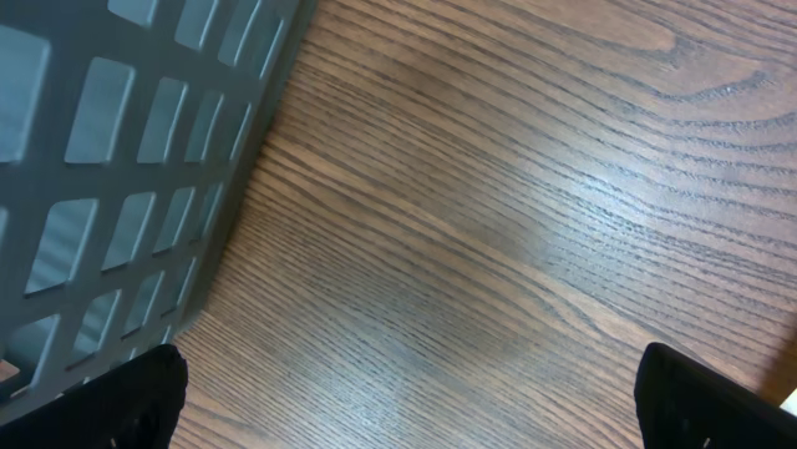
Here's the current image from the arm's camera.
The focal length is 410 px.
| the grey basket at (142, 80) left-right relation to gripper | Left. |
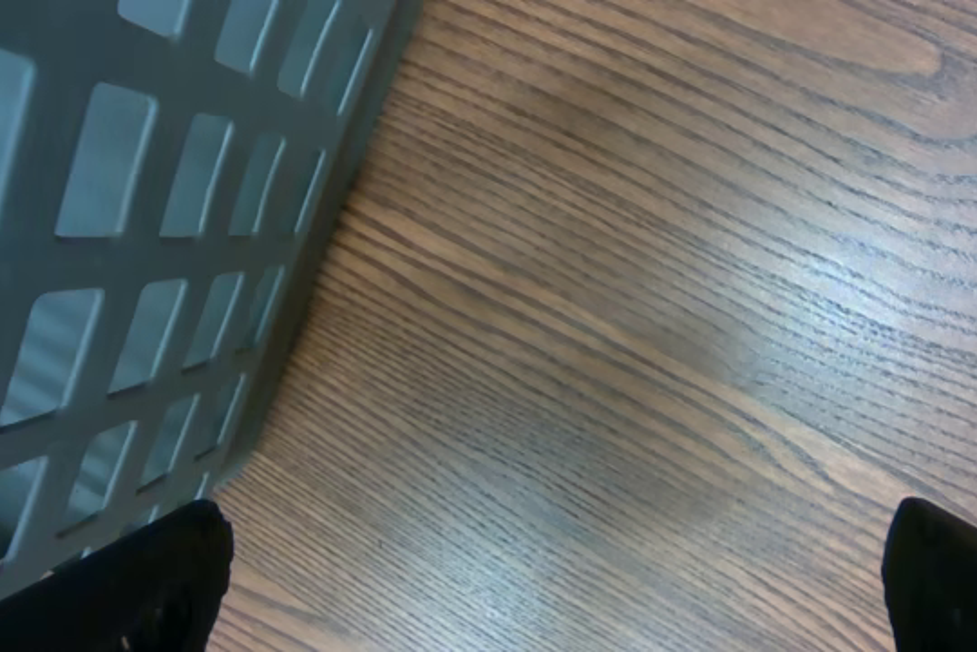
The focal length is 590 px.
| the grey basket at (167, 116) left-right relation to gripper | Left. |
